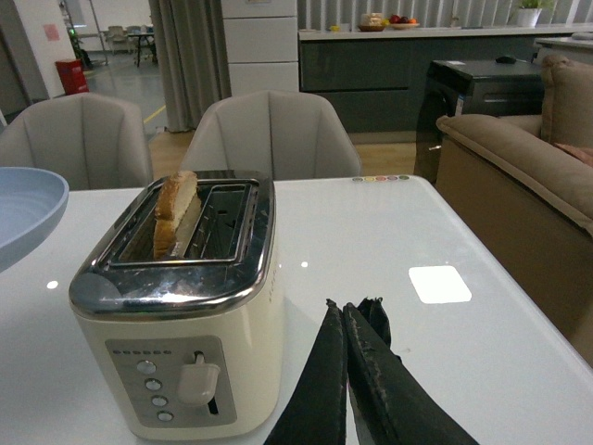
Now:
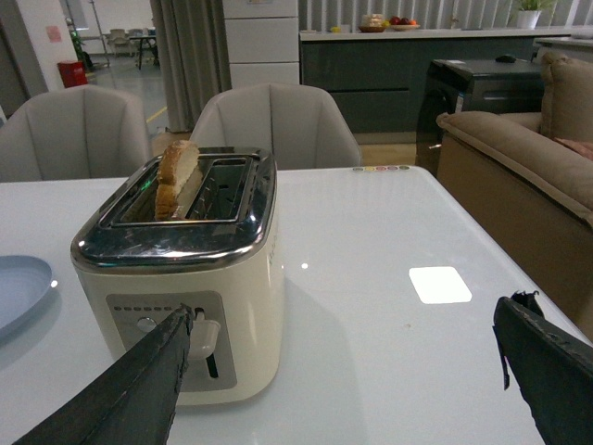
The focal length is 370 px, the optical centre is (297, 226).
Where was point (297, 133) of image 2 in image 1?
[297, 140]
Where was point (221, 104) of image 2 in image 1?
[220, 112]
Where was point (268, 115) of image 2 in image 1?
[267, 122]
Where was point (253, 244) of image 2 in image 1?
[253, 285]
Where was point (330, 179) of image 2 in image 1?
[329, 190]
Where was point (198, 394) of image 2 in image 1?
[198, 430]
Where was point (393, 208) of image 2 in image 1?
[393, 221]
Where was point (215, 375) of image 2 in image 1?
[215, 412]
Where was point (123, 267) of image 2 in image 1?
[122, 314]
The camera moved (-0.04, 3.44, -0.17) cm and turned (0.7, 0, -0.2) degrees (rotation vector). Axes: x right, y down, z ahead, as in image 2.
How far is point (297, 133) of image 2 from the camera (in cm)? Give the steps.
In image 1: (297, 140)
Lens distortion: small
Corrected for the turn = (297, 140) rotated by (-0.7, 0, 0.2) degrees = (297, 145)
Parallax in y = 145 − 133 = 12 px
Pixels from centre = 145 − 226 = -81 px
Depth = (focal length × move down − pixels from centre × move ahead) / parallax = (370 × 3.44 − (-81) × (-0.17)) / 12 = (1272.8 − 13.77) / 12 = 1259.03 / 12 = 104.9 cm
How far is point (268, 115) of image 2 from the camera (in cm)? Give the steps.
In image 1: (267, 122)
Lens distortion: small
Corrected for the turn = (267, 122) rotated by (-0.7, 0, 0.2) degrees = (267, 127)
Parallax in y = 127 − 115 = 12 px
Pixels from centre = 127 − 226 = -99 px
Depth = (focal length × move down − pixels from centre × move ahead) / parallax = (370 × 3.44 − (-99) × (-0.17)) / 12 = (1272.8 − 16.83) / 12 = 1255.97 / 12 = 104.7 cm
